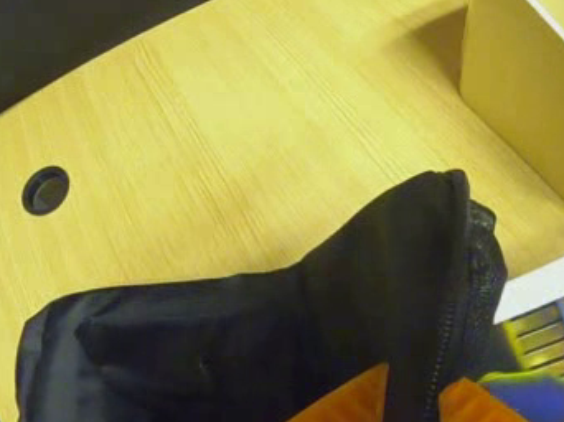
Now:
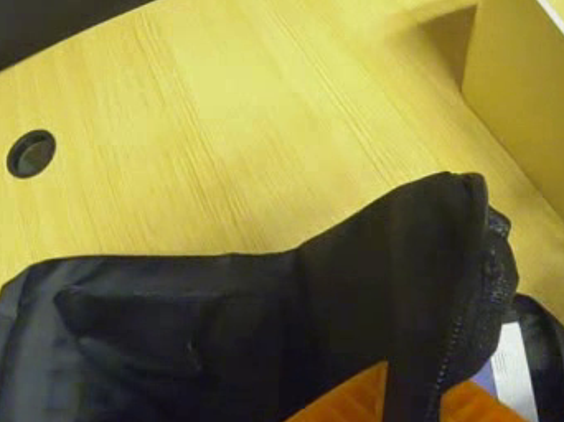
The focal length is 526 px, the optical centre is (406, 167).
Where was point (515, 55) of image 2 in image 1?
[508, 53]
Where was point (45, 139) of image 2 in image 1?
[57, 174]
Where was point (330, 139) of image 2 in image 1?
[339, 149]
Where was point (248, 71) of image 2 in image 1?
[250, 90]
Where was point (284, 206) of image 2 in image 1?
[301, 219]
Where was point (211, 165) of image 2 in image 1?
[227, 184]
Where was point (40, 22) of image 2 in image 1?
[39, 58]
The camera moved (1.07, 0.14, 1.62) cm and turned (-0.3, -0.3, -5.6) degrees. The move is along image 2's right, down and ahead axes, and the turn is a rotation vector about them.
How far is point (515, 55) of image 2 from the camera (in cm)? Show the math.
Match in image 1: (508, 53)
Lens distortion: too large to triangulate
Estimated depth ≈ 39.0 cm
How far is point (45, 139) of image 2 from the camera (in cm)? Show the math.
Match in image 1: (57, 174)
Lens distortion: too large to triangulate
Estimated depth ≈ 44.7 cm
